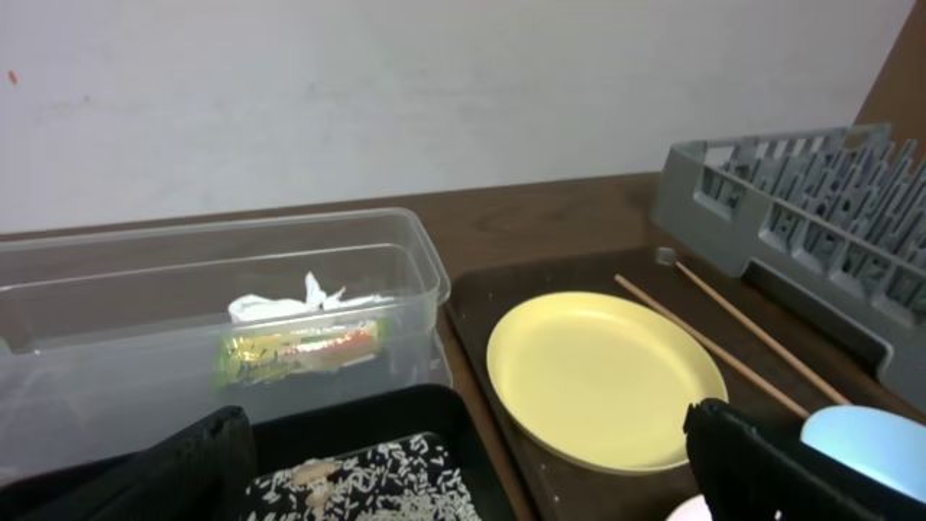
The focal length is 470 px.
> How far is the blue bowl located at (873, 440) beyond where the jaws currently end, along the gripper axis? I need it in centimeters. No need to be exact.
16 cm
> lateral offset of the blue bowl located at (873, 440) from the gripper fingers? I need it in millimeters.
Right by 273 mm
